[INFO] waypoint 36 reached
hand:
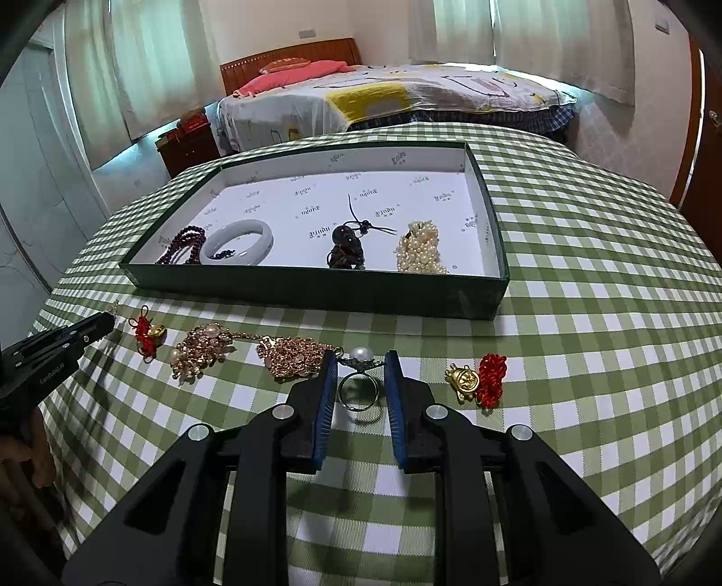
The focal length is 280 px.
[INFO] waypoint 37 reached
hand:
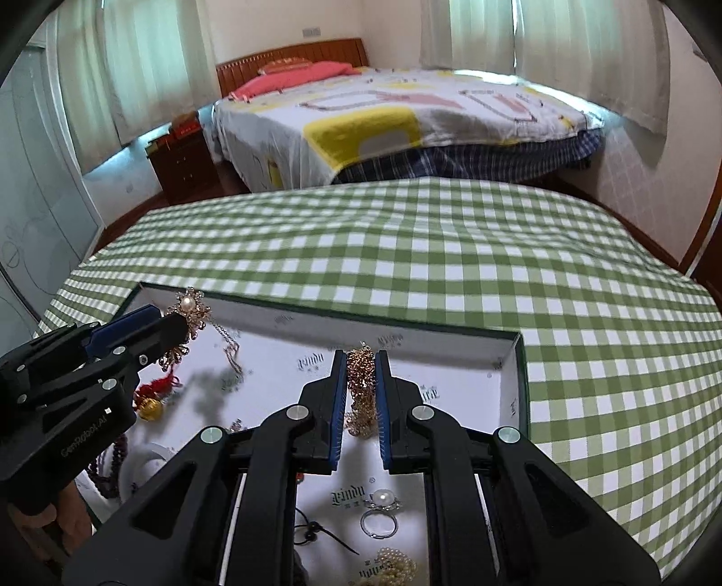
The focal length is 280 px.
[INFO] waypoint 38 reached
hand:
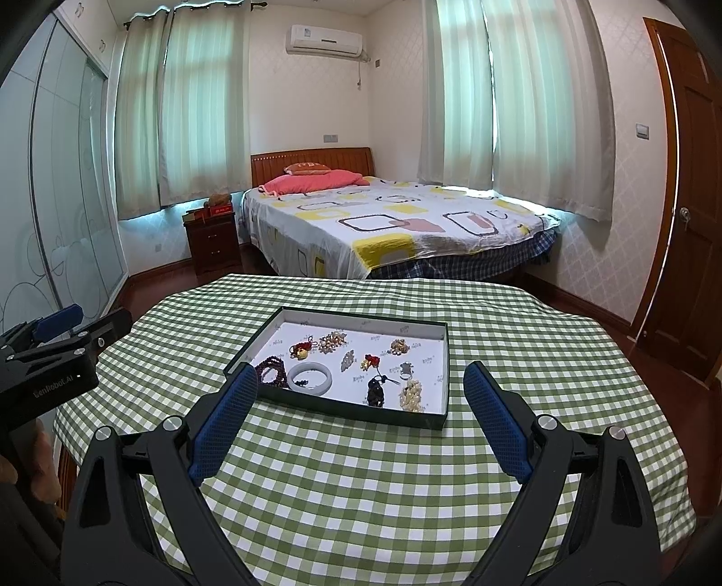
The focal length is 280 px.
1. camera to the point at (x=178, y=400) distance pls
0.360 meters
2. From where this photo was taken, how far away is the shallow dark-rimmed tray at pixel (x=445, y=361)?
0.427 meters
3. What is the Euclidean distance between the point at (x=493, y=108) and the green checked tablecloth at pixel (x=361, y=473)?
2.185 meters
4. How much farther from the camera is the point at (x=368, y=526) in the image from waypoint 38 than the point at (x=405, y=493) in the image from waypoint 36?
0.114 meters
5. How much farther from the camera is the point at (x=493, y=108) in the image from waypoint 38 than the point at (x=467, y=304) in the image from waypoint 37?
1.316 meters
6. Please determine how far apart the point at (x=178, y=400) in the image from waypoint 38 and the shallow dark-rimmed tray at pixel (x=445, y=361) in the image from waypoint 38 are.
0.446 meters
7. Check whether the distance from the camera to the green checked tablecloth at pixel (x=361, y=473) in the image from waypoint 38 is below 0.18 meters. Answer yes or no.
no
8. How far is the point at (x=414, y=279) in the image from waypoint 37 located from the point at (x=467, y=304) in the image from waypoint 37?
0.047 meters
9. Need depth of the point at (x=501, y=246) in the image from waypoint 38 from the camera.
1.160 meters
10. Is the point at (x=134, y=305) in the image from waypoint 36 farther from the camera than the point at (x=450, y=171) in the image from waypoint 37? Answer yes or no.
no
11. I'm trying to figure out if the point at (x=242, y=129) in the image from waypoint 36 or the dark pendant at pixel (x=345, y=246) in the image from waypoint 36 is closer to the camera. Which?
the dark pendant at pixel (x=345, y=246) in the image from waypoint 36
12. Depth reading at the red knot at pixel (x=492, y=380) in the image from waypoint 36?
0.116 meters
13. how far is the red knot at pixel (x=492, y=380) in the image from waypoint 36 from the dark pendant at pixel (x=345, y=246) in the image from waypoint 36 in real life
0.131 meters
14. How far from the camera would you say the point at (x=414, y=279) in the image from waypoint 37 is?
0.224 meters
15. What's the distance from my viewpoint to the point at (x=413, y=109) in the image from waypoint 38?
2.208 meters
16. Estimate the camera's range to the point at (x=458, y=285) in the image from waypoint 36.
0.133 meters
